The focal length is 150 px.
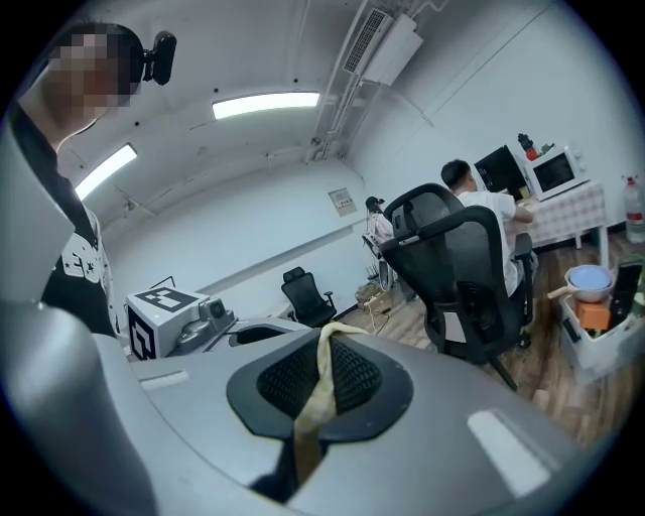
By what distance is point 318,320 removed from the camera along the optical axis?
1989mm

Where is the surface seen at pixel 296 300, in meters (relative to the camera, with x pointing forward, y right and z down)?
(2.226, -0.420, 0.720)

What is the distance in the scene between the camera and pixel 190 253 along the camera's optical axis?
2050 millimetres

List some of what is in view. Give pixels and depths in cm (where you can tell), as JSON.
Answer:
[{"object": "black office chair", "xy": [458, 266], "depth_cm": 46.7}, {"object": "yellow garment", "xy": [319, 408]}]

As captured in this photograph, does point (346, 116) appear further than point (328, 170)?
No

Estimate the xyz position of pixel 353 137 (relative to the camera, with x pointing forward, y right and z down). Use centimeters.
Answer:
(263.3, 57.3, -232.6)

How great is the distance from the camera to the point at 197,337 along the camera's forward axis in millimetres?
119

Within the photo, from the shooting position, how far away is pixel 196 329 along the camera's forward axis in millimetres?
124

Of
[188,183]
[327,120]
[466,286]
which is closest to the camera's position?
[466,286]

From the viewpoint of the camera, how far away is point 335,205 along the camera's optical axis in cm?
289.3

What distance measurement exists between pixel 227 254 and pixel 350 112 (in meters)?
3.296

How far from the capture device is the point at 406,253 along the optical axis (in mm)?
600

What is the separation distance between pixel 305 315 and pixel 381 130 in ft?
10.865

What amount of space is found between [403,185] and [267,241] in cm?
249.5

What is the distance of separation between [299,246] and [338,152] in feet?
7.410

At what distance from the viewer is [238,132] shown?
5.807 ft

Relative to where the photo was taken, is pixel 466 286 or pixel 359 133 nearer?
pixel 466 286

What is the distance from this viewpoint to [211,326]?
135 mm
